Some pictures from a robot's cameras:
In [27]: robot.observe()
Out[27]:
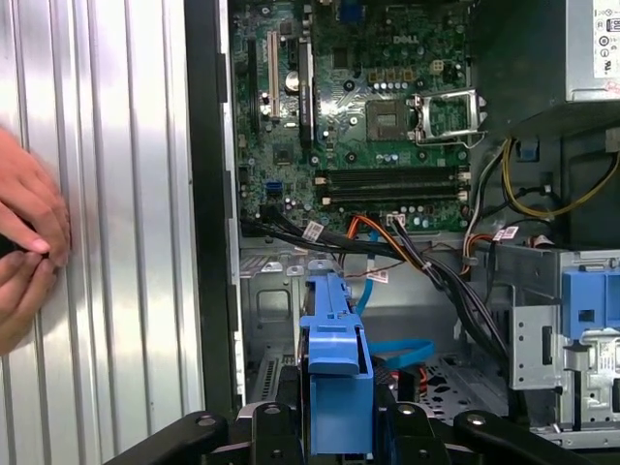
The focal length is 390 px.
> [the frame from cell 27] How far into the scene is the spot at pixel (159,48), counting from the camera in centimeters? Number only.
41.3
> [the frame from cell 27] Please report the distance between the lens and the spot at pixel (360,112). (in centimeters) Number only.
40.2
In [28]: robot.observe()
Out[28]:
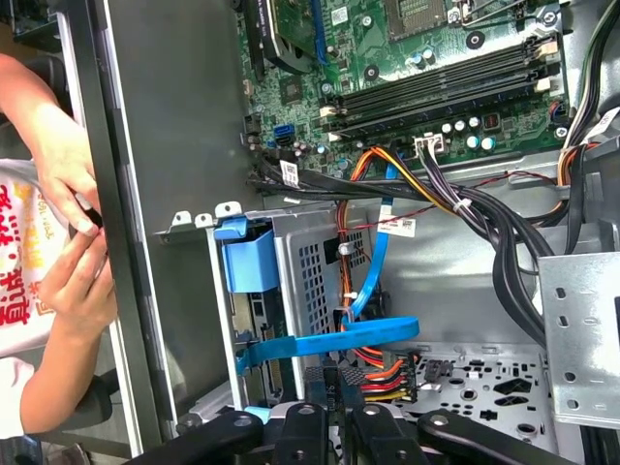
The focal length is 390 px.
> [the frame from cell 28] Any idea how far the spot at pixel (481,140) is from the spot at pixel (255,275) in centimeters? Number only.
18.2
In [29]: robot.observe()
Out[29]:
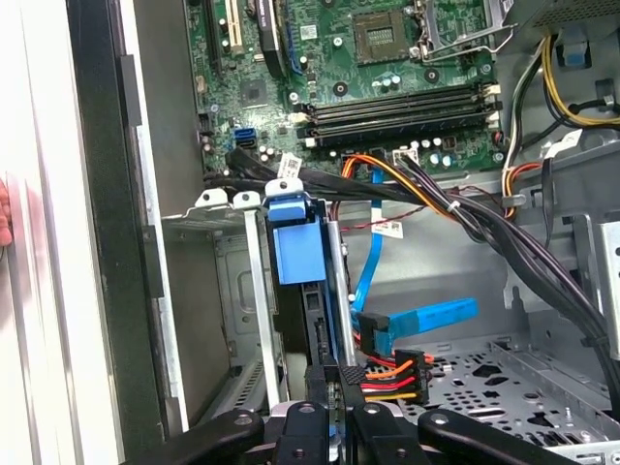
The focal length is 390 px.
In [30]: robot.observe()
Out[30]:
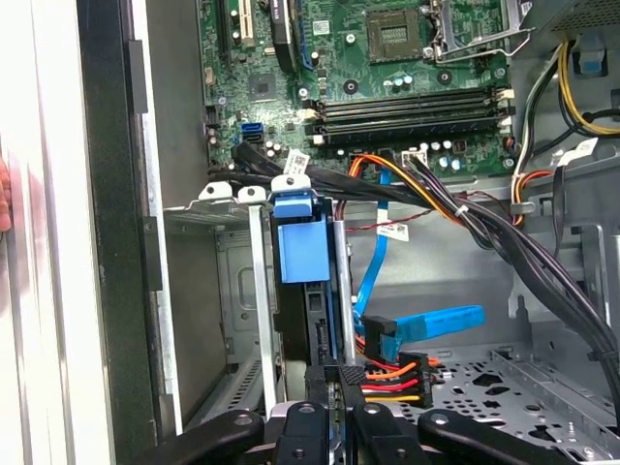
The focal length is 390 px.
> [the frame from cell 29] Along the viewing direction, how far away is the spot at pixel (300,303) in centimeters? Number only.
18.0
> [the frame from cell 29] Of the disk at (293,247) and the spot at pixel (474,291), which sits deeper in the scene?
spot at pixel (474,291)
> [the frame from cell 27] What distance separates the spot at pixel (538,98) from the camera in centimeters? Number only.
29.7
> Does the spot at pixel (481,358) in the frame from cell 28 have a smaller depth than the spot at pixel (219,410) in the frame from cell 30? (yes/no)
No
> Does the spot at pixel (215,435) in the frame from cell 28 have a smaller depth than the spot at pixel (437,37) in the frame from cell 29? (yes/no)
Yes
